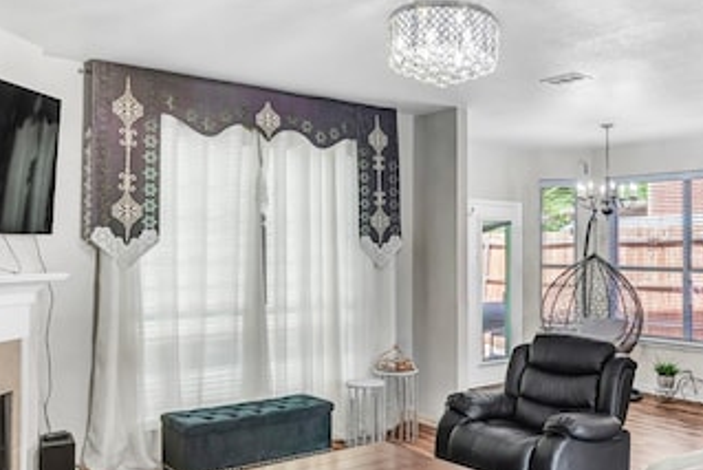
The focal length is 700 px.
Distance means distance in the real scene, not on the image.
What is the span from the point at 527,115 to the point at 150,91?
298cm

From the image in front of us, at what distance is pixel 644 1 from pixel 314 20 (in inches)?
60.6

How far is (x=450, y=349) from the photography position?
5.48m

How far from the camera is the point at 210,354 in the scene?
4.84 metres

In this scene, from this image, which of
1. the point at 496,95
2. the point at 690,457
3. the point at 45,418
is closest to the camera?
the point at 690,457

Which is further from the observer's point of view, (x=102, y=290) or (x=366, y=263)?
(x=366, y=263)

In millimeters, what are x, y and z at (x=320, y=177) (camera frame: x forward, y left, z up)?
(5317, 221, 428)

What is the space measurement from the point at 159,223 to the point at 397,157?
6.67ft

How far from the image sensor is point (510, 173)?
7.50 meters

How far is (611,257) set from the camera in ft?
24.0

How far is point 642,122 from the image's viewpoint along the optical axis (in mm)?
5985

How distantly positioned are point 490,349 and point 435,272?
2200mm

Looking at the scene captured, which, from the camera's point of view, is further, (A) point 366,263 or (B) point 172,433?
(A) point 366,263

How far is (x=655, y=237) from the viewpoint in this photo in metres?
7.05

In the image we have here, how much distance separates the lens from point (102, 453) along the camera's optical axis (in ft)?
14.4

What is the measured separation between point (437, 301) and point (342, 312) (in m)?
0.79

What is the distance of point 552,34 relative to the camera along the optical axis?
142 inches

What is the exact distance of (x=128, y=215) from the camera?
14.6ft

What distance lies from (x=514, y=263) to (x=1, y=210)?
5.27m

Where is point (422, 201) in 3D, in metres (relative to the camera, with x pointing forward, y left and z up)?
(5.83, -0.60, 0.27)

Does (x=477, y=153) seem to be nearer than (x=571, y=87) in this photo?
No

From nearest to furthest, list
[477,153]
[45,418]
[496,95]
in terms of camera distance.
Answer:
[45,418]
[496,95]
[477,153]

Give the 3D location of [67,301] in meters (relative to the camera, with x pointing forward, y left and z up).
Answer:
(4.37, 1.73, -0.41)
